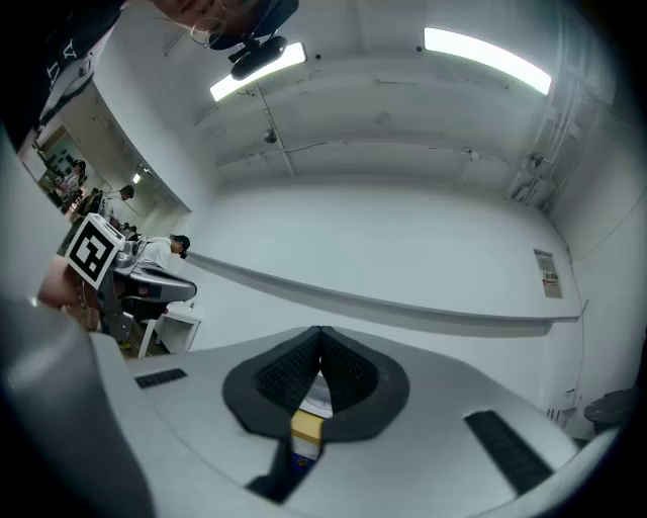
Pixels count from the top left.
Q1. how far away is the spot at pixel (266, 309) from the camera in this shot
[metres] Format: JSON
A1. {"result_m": 1.371}

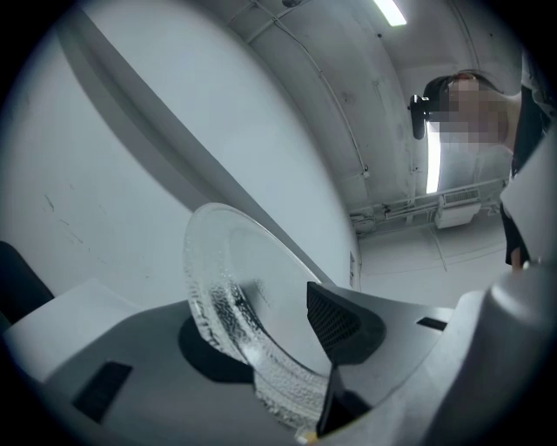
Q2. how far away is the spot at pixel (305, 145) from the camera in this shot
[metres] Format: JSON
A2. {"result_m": 1.239}

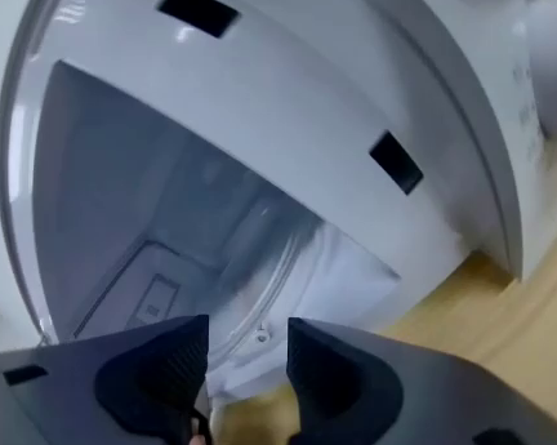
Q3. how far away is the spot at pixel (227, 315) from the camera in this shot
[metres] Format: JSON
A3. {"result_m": 0.227}

